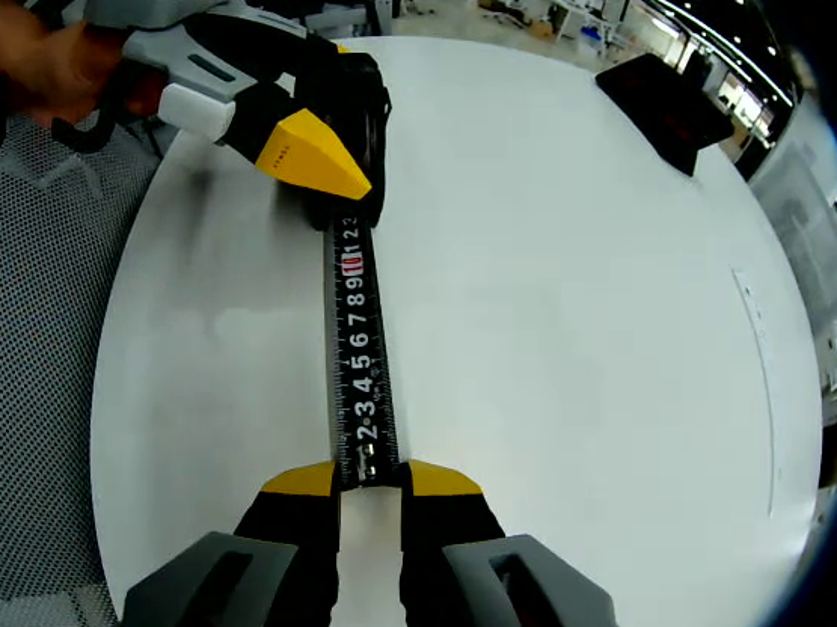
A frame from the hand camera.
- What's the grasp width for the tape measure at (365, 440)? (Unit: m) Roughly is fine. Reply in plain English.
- roughly 0.02 m
